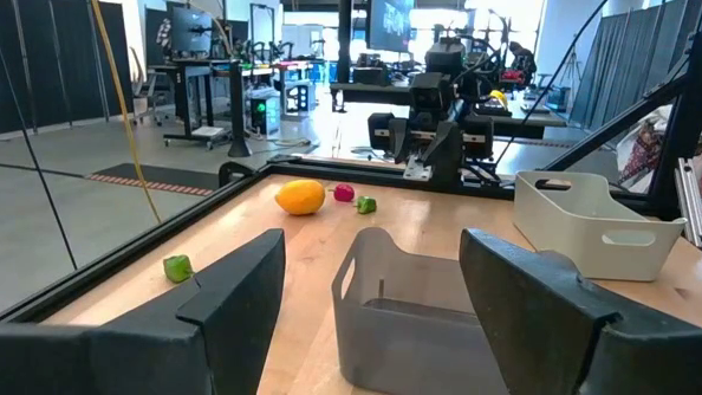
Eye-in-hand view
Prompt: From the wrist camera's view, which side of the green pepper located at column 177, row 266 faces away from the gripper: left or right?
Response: Left.

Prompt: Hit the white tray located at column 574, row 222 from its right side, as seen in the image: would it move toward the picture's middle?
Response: Yes.

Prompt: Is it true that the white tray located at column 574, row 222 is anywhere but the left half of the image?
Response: Yes.

